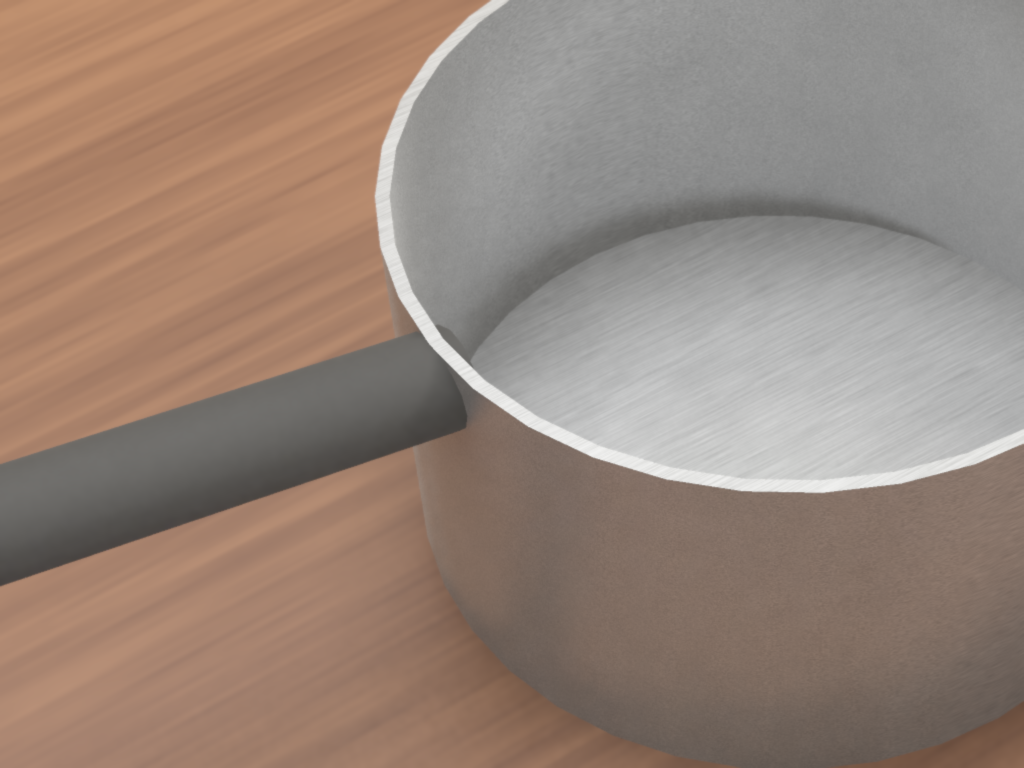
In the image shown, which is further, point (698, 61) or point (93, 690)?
point (698, 61)

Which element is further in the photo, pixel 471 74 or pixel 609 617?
pixel 471 74

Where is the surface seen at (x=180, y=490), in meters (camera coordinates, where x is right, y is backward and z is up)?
(-0.062, -0.551, -0.020)

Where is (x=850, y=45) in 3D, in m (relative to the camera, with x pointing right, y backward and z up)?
(0.079, -0.683, 0.079)

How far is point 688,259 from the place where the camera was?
718 mm

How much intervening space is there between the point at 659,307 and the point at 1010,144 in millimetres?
92

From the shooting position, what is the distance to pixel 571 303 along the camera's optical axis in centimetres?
71.0

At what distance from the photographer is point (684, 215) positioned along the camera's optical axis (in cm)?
72.3

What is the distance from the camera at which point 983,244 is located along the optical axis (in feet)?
2.316

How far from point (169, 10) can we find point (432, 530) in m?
0.210

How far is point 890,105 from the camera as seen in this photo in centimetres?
69.2

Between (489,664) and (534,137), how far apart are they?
0.124 meters

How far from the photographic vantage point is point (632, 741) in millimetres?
628

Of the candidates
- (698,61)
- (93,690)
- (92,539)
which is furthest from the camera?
(698,61)

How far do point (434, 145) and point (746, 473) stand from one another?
105mm

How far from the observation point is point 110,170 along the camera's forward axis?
755 millimetres

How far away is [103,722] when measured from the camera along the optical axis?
639 millimetres

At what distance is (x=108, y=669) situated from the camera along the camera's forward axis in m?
0.649

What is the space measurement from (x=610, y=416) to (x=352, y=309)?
75 millimetres

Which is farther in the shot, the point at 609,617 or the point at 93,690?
the point at 93,690

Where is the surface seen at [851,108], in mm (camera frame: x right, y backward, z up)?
(81, -697, 65)

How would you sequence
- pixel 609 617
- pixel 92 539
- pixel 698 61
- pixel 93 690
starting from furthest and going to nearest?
pixel 698 61 > pixel 93 690 > pixel 609 617 > pixel 92 539

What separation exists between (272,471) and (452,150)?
0.393ft
